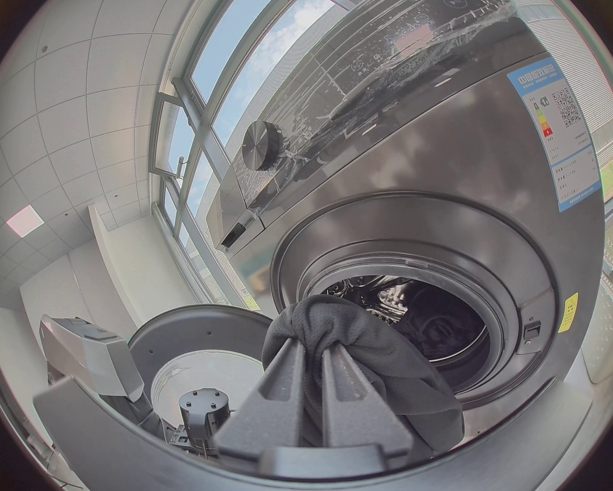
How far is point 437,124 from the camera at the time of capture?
9.1cm

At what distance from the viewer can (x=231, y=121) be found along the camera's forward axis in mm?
1236

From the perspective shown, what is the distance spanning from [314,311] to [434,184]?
5.07 inches

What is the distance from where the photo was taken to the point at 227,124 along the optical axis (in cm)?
127.2

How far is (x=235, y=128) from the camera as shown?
1.239 meters

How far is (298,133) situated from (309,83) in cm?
5.0

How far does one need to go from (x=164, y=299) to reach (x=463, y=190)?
4203mm

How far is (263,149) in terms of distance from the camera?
0.562 ft

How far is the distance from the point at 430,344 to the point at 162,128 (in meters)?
2.975

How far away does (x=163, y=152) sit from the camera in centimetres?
191.3

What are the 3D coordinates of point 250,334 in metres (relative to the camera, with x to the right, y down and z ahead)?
(-0.107, 0.170, 0.304)

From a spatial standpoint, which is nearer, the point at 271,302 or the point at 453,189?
the point at 453,189

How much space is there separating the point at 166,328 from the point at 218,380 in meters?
0.132

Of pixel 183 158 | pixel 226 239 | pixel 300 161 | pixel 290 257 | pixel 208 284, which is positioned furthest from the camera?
pixel 208 284

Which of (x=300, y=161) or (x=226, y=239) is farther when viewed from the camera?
(x=226, y=239)

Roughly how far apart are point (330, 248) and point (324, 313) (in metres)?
0.139

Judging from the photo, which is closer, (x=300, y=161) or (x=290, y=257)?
(x=300, y=161)

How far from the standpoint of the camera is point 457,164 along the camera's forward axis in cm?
9.6

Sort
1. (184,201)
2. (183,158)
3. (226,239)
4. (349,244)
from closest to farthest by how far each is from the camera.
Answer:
(349,244), (226,239), (183,158), (184,201)

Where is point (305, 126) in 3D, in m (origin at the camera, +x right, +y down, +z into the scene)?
(-0.002, -0.112, 0.144)

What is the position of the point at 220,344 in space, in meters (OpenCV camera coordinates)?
(-0.161, 0.186, 0.282)

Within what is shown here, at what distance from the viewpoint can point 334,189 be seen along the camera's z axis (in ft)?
0.543

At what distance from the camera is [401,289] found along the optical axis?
1.634 feet
